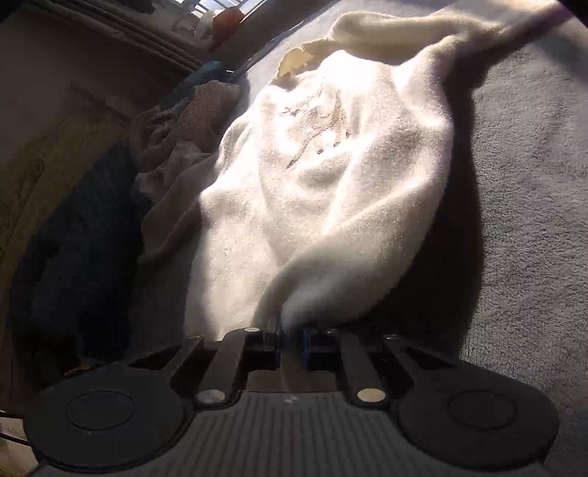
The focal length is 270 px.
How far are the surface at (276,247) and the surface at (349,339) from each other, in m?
0.189 m

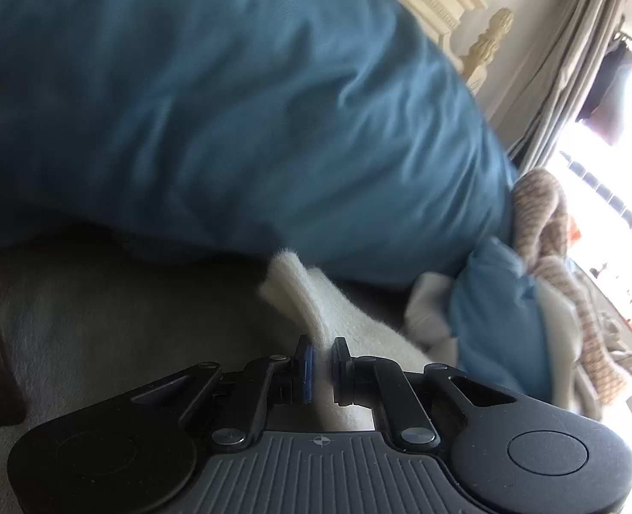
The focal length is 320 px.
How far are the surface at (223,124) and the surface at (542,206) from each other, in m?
0.414 m

